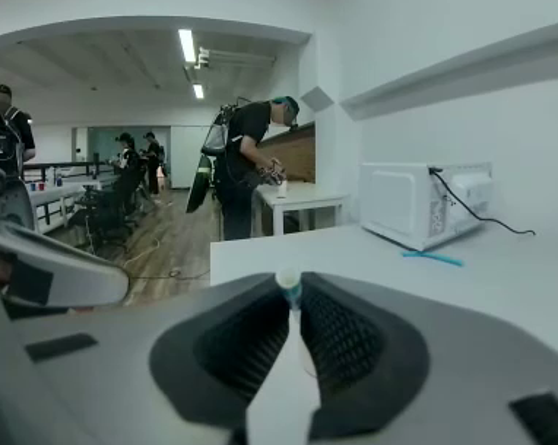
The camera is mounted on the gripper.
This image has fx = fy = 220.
[request] In this picture, how far from the camera is the spot at pixel (x=95, y=56)? Use m.
[reply] Seen from the camera, the spot at pixel (x=95, y=56) lies at a depth of 3.05 m.
[request] In terms of distance from the camera, by what margin does the spot at pixel (x=310, y=151) exceed the spot at pixel (x=457, y=5)? Use m.
[reply] Compared with the spot at pixel (x=457, y=5), the spot at pixel (x=310, y=151) is farther from the lens by 2.19 m.
[request] What distance is the spot at pixel (x=97, y=79) from the camera at? Use m.
[reply] The estimated depth of the spot at pixel (x=97, y=79) from the camera is 3.72 m.
[request] What depth would a depth sensor at the camera report for the spot at pixel (x=333, y=136)? Use m.
[reply] The spot at pixel (x=333, y=136) appears at a camera distance of 1.66 m.
[request] Could you check which is nearer to the camera, the spot at pixel (x=89, y=238) or the spot at pixel (x=411, y=129)?
[reply] Of the spot at pixel (x=89, y=238) and the spot at pixel (x=411, y=129), the one in front from the camera's view is the spot at pixel (x=411, y=129).
